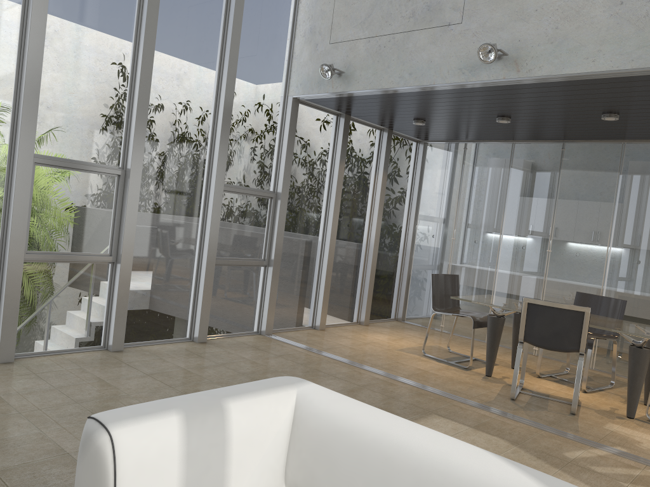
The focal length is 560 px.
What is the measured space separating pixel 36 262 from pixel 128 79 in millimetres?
1737

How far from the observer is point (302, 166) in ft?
21.7

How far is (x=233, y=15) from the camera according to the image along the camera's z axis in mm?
5516

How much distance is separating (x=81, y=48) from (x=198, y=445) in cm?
388

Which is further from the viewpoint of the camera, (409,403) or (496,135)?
(496,135)

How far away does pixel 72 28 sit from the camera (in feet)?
14.8

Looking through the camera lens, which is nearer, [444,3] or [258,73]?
[444,3]

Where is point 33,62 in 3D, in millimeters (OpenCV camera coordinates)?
(-2187, -1359, 4222)

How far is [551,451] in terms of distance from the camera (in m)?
3.85

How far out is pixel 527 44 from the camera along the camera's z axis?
448 cm

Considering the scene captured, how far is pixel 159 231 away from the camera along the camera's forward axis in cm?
532

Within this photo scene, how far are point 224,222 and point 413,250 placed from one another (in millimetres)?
3446

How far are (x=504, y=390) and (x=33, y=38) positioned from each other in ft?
16.2

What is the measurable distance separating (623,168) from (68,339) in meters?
6.14

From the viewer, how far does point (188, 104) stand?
17.7ft

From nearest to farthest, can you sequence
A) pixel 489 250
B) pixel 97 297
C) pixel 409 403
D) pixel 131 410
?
1. pixel 131 410
2. pixel 409 403
3. pixel 97 297
4. pixel 489 250

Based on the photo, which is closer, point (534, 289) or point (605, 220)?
point (605, 220)

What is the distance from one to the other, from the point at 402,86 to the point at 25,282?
144 inches

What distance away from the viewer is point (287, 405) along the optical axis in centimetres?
217

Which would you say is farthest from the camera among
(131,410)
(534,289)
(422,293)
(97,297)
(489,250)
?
(422,293)

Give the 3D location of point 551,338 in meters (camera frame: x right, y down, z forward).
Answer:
(1.94, 0.81, 4.82)

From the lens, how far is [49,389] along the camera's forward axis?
3876mm

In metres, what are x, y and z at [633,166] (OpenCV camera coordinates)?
(3.53, -0.88, 6.45)
